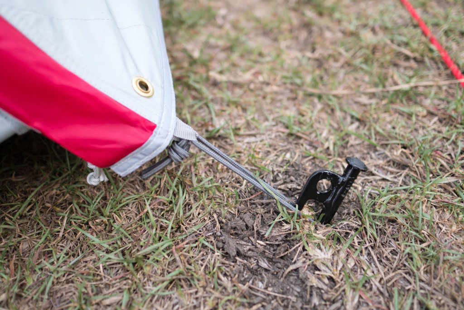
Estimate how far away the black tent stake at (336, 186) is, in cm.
44.5
